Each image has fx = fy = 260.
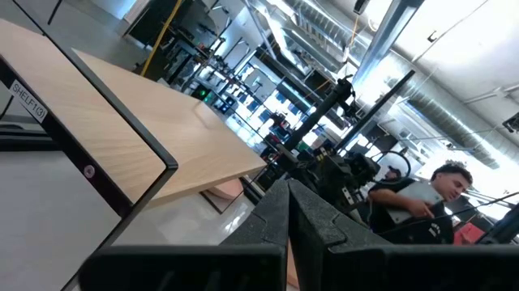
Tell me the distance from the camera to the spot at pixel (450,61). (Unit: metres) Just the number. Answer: 2.88
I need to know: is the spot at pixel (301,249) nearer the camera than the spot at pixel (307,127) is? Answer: Yes.
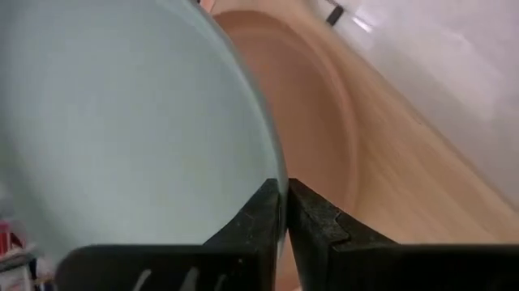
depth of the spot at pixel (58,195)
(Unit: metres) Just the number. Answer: 0.17
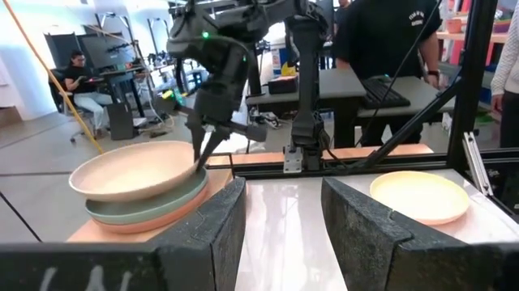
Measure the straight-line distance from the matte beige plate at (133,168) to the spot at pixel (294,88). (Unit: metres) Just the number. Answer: 0.73
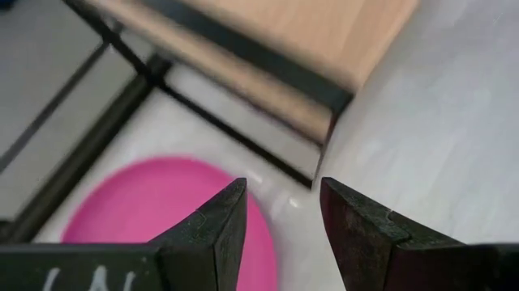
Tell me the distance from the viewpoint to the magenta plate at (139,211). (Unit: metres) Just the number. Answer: 0.25
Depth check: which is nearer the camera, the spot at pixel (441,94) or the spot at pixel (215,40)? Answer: spot at pixel (215,40)
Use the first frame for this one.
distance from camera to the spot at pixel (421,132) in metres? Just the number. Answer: 3.78
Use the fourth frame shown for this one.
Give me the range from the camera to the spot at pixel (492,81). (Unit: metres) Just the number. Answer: 0.24
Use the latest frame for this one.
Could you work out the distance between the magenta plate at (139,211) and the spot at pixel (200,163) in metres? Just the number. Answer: 0.07
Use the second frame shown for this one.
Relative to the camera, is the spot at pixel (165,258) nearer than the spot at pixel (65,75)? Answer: Yes.
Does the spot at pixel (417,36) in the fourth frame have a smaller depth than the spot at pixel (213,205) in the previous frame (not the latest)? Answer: No.
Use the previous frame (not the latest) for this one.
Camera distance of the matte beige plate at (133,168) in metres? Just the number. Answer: 0.47
